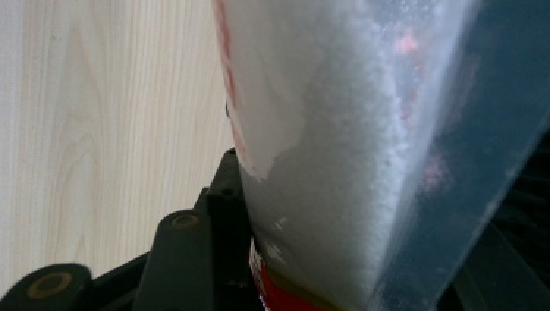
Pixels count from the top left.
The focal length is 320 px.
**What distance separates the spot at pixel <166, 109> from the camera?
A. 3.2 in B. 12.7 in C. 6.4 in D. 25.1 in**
B

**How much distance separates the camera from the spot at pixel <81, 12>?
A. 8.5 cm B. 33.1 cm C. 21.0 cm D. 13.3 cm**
C

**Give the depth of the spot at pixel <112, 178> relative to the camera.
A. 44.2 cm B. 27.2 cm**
B

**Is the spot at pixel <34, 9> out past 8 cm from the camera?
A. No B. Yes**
B

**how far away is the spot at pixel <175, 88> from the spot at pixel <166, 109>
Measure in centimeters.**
2.4 cm

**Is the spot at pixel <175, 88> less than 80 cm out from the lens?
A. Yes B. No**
A

